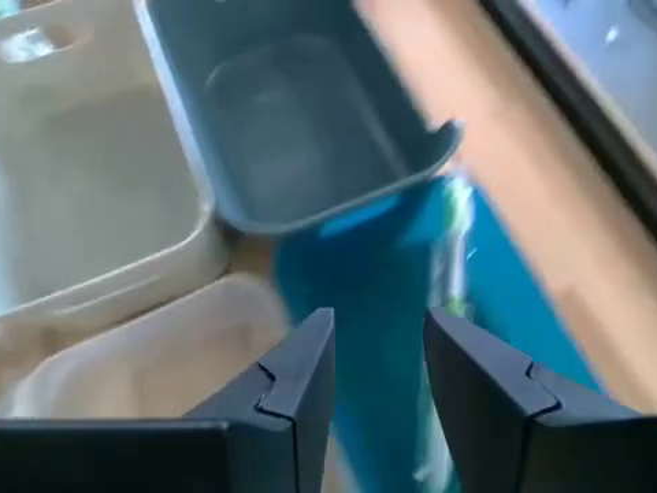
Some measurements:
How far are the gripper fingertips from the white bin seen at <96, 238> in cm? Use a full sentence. The gap from the gripper tips to the white bin seen at <96, 238> is around 26.6 cm.
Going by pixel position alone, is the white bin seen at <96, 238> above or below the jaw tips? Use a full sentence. In the shot, the white bin seen at <96, 238> is above the jaw tips.
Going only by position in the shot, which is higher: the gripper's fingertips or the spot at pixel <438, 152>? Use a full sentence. In the shot, the spot at pixel <438, 152> appears higher than the gripper's fingertips.
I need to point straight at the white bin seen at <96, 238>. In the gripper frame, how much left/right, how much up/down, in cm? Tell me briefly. Shift 18.1 cm left and 4.6 cm down.
